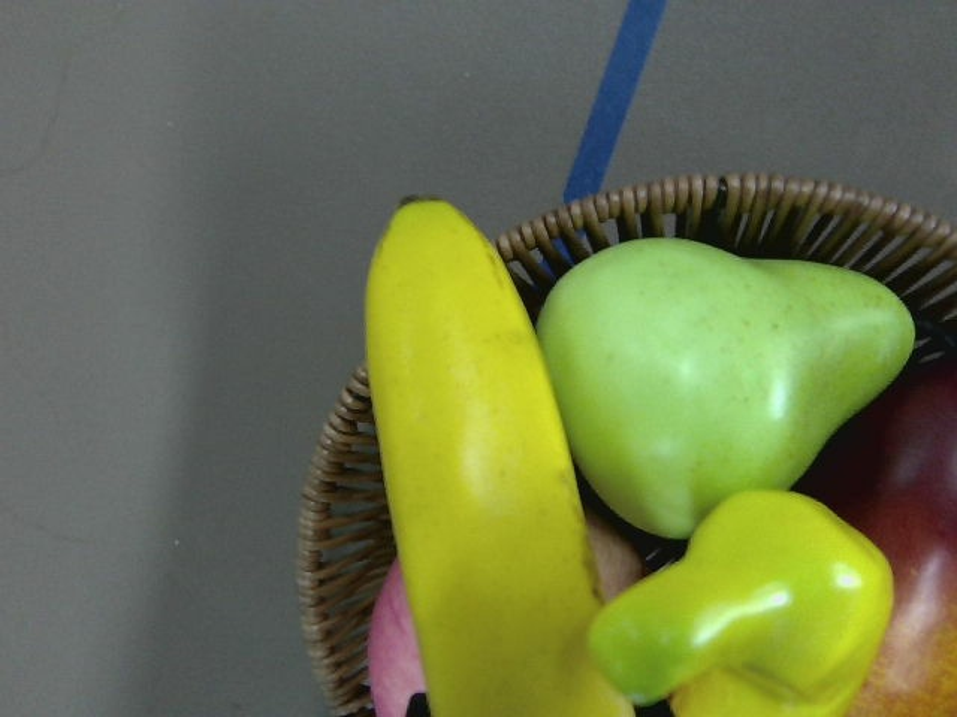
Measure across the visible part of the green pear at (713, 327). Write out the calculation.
Physical size ≈ 6.2 cm
Edges: (671, 239), (790, 485)
Size in the image = √((790 - 671)² + (485 - 239)²) = 273 px
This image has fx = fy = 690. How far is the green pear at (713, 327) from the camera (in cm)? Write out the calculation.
Distance = focal length · physical size / size in the image = 690 · 6.2 / 273 = 15.7 cm
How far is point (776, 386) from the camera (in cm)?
14.8
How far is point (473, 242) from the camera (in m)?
0.157
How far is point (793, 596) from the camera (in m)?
0.113
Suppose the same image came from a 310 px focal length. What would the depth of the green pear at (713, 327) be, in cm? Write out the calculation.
Distance = focal length · physical size / size in the image = 310 · 6.2 / 273 = 7.0 cm
